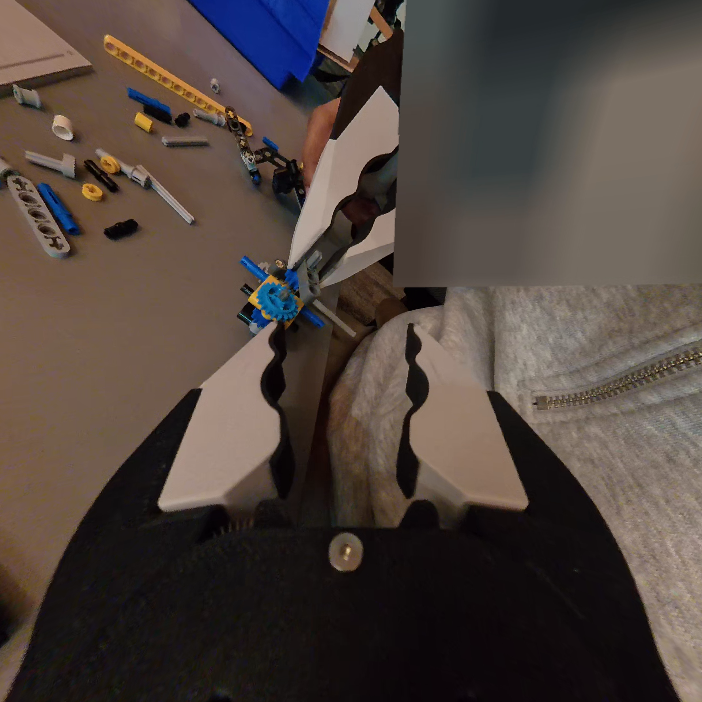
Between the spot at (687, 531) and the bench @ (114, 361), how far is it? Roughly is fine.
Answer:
222 mm
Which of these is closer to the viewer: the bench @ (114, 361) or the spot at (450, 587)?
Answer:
the spot at (450, 587)
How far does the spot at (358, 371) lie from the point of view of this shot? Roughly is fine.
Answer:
219 mm
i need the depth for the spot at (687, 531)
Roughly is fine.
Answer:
102 mm
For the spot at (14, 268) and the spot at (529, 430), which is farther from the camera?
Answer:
the spot at (14, 268)
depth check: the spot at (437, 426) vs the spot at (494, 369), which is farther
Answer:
the spot at (494, 369)
